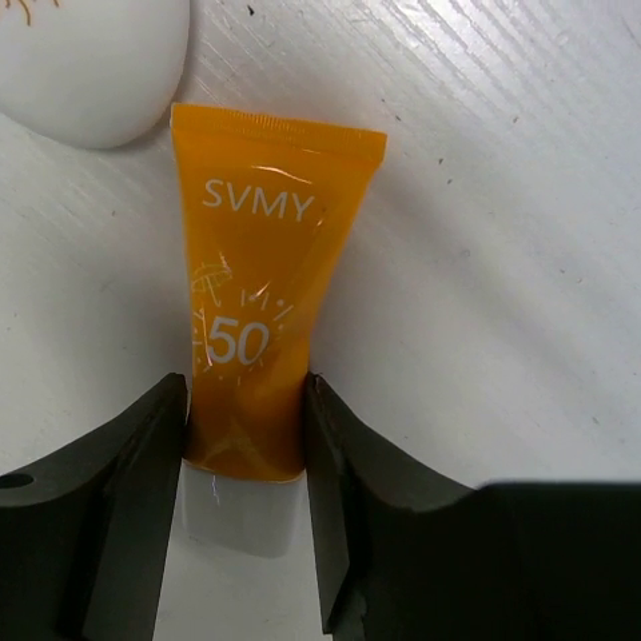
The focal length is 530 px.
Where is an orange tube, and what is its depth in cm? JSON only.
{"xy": [274, 187], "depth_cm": 11.1}
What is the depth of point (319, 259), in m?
0.119
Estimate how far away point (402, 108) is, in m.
0.115
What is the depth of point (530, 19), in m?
0.106
